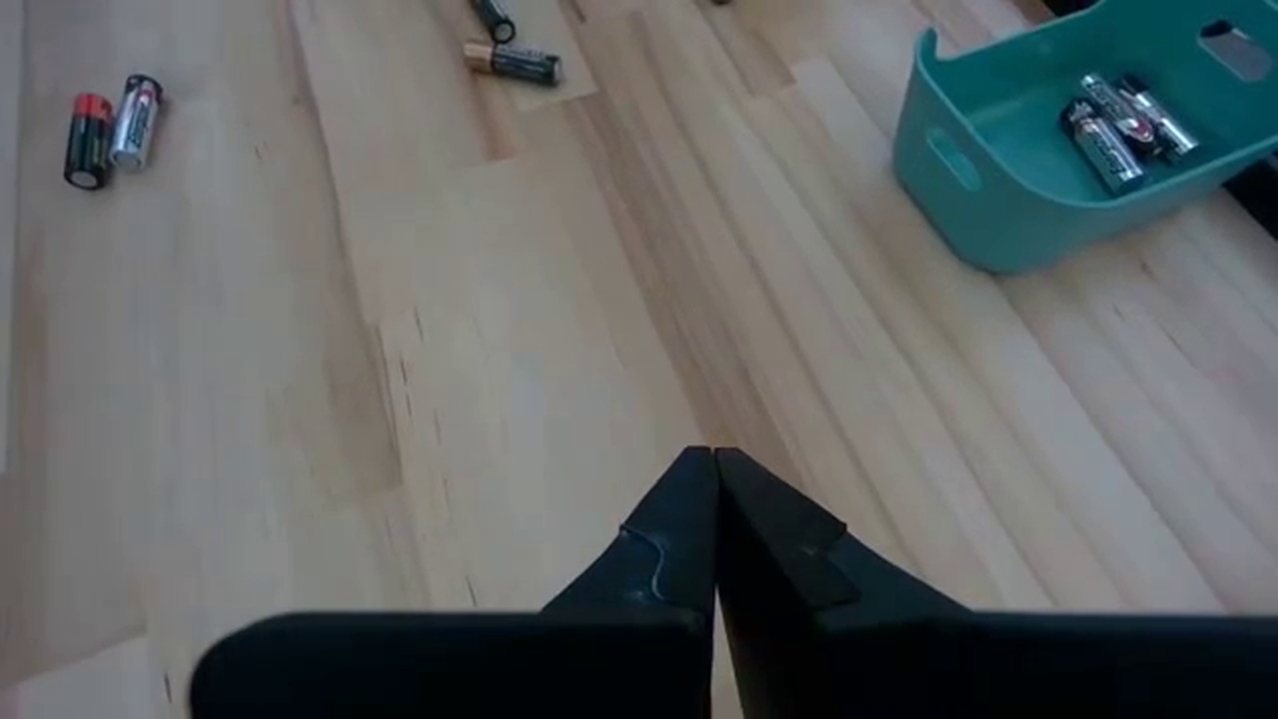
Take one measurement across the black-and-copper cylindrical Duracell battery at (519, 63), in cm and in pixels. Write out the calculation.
Physical size ≈ 5.2 cm
Endpoints: (464, 51), (562, 73)
Size in pixels = √((562 − 464)² + (73 − 51)²) = 100 px
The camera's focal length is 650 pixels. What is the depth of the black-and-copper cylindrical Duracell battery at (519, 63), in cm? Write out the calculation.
Distance from the camera = focal length × physical size ÷ size in pixels = 650 × 5.2 ÷ 100 = 33.8 cm
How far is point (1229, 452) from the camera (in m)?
0.24
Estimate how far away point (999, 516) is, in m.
0.23
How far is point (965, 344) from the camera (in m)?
0.26
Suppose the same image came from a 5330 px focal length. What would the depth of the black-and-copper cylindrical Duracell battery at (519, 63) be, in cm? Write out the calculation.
Distance from the camera = focal length × physical size ÷ size in pixels = 5330 × 5.2 ÷ 100 = 277.2 cm
